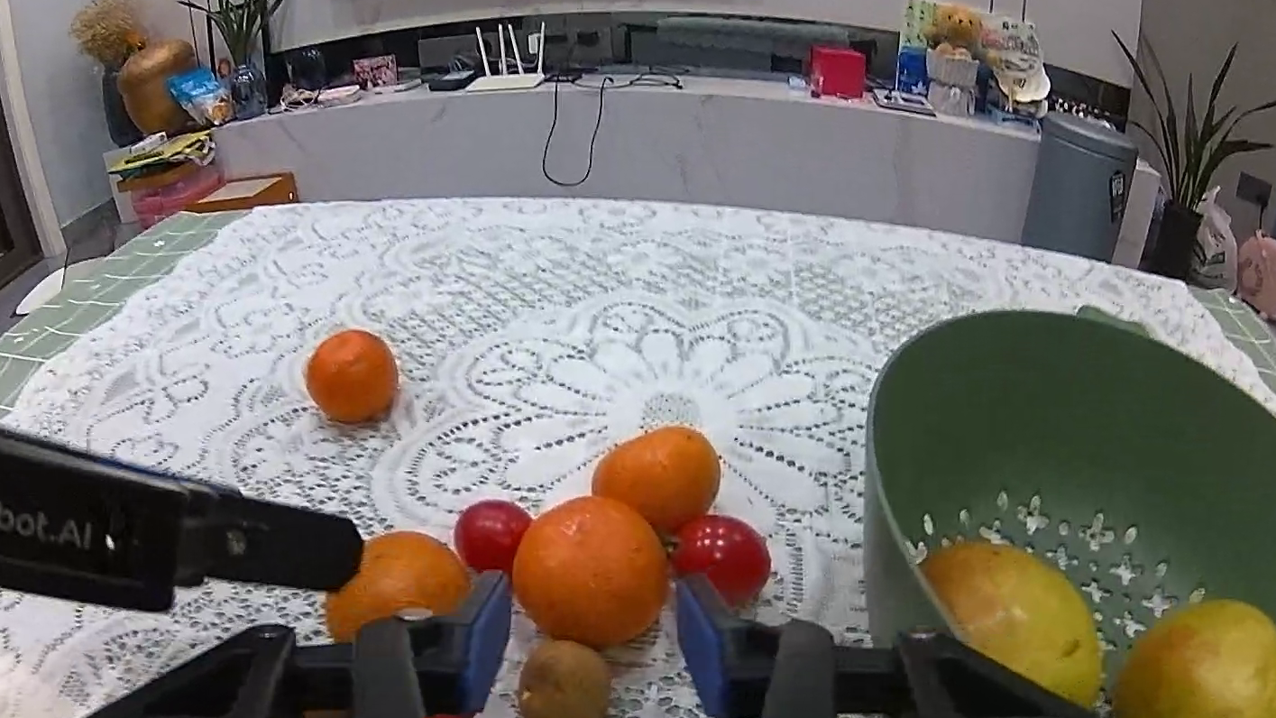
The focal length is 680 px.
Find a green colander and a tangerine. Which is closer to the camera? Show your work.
Green colander: at (1064, 437), depth ≈ 22.1 cm
Tangerine: at (588, 571), depth ≈ 18.8 cm
Comparison: 18.8 < 22.1
Answer: tangerine
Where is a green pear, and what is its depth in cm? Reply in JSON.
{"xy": [1014, 608], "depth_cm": 14.0}
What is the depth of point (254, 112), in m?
1.821
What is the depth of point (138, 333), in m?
0.402
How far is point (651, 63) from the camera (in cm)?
170.9
